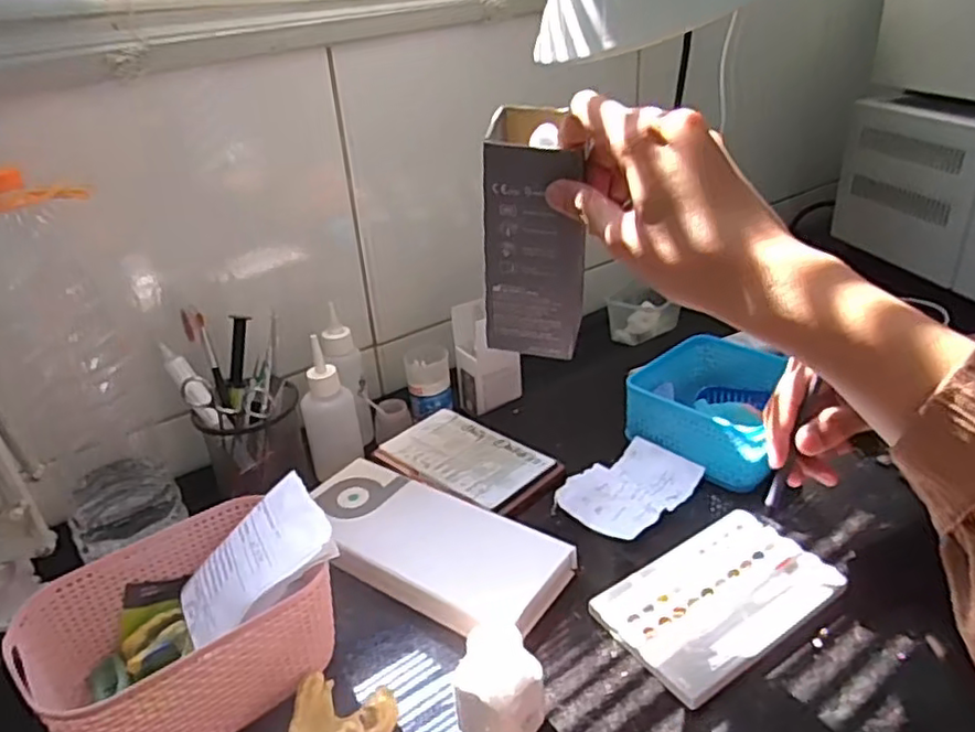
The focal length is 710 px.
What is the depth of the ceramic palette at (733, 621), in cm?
47.8
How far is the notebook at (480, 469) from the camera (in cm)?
63.4
